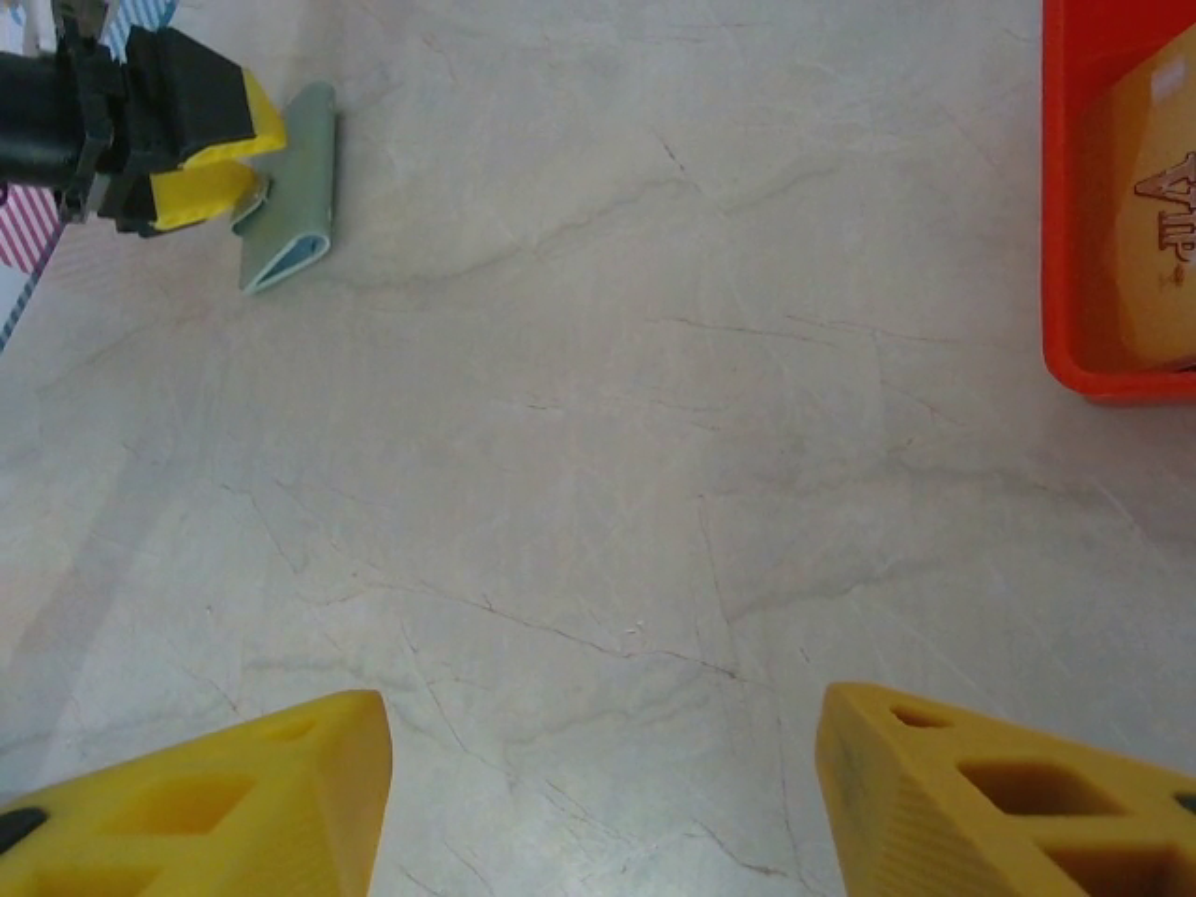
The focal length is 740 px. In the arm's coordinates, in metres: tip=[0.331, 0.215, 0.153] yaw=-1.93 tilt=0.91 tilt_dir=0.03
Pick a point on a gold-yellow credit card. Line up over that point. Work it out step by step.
Gold-yellow credit card: at (1163, 187)
Where the gripper would land: (815, 726)
Gap right in the picture ~ 0.107 m
Gap up in the picture ~ 0.125 m
Picture right, in the arm's axes = (cos(yaw), sin(yaw)) = (cos(-1.93), sin(-1.93)) = (-0.352, -0.936)
Picture up, in the arm's axes = (-sin(yaw), cos(yaw)) = (0.936, -0.352)
Move = gap right * picture right + gap up * picture up = 0.107 * (-0.352, -0.936) + 0.125 * (0.936, -0.352) = (0.079, -0.144) m
Goal = tip + move = (0.331, 0.215) + (0.079, -0.144) = (0.410, 0.071) m
Length of the move = sqrt(0.079**2 + (-0.144)**2) = 0.164 m
Lined up before moving (within 0.02 m)? 0.164 >= 0.02, so no
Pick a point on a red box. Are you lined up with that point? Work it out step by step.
Red box: at (1062, 206)
Where the gripper would land: (815, 726)
Gap right in the picture ~ 0.084 m
Gap up in the picture ~ 0.120 m
Picture right, in the arm's axes = (cos(yaw), sin(yaw)) = (cos(-1.93), sin(-1.93)) = (-0.352, -0.936)
Picture up, in the arm's axes = (-sin(yaw), cos(yaw)) = (0.936, -0.352)
Move = gap right * picture right + gap up * picture up = 0.084 * (-0.352, -0.936) + 0.120 * (0.936, -0.352) = (0.083, -0.121) m
Goal = tip + move = (0.331, 0.215) + (0.083, -0.121) = (0.414, 0.094) m
Length of the move = sqrt(0.083**2 + (-0.121)**2) = 0.147 m
Lined up (within 0.02 m)? 0.147 >= 0.02, so no
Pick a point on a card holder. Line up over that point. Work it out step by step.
Card holder: at (296, 187)
Where the gripper would land: (815, 726)
Gap right in the picture ~ -0.239 m
Gap up in the picture ~ 0.276 m
Picture right, in the arm's axes = (cos(yaw), sin(yaw)) = (cos(-1.93), sin(-1.93)) = (-0.352, -0.936)
Picture up, in the arm's axes = (-sin(yaw), cos(yaw)) = (0.936, -0.352)
Move = gap right * picture right + gap up * picture up = -0.239 * (-0.352, -0.936) + 0.276 * (0.936, -0.352) = (0.342, 0.127) m
Goal = tip + move = (0.331, 0.215) + (0.342, 0.127) = (0.673, 0.342) m
Length of the move = sqrt(0.342**2 + 0.127**2) = 0.365 m
Lined up before moving (within 0.02 m)? 0.365 >= 0.02, so no
